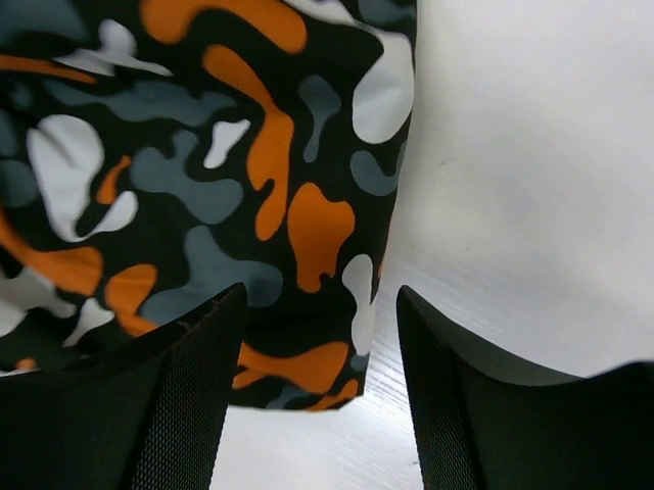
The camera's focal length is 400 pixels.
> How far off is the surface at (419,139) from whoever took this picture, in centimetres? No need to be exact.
18
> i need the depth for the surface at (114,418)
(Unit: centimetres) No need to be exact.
6
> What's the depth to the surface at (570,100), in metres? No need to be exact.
0.17
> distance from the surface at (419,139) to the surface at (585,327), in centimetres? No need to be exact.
12
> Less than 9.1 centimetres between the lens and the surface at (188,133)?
No
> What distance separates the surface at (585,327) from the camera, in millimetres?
193
